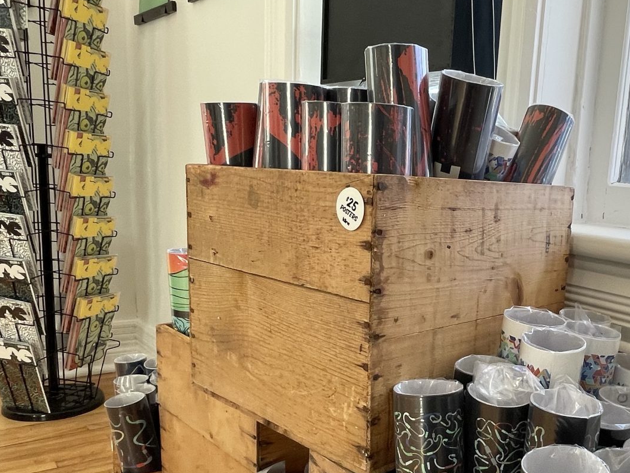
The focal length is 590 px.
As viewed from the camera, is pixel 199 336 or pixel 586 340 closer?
pixel 586 340

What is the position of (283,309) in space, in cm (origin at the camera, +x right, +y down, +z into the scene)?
(-3, 9, 75)

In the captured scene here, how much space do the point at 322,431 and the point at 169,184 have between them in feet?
7.12

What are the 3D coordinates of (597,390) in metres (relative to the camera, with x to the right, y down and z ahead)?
(0.33, 0.18, 0.62)

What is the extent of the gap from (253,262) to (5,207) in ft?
6.13

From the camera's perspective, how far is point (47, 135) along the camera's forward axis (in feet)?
8.08

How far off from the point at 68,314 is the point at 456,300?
2.11 metres

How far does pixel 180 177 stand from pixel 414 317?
2026 mm

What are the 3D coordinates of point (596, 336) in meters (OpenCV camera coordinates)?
(0.34, 0.12, 0.65)

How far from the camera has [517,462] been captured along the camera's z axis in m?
0.53

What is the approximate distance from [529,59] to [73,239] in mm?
1939

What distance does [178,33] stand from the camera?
2.58 m

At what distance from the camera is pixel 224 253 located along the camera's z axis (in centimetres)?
86

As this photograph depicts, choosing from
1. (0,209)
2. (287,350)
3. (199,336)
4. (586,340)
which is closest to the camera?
(586,340)

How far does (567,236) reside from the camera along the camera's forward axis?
0.81 meters

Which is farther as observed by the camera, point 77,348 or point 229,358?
point 77,348

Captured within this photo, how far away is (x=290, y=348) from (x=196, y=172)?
1.04 feet

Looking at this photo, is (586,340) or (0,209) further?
(0,209)

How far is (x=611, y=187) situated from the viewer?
96cm

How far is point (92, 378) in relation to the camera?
2.76m

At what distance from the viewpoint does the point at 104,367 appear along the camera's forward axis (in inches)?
114

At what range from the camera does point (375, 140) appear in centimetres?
66

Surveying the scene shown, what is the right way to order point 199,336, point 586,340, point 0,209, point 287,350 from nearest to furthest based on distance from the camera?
1. point 586,340
2. point 287,350
3. point 199,336
4. point 0,209
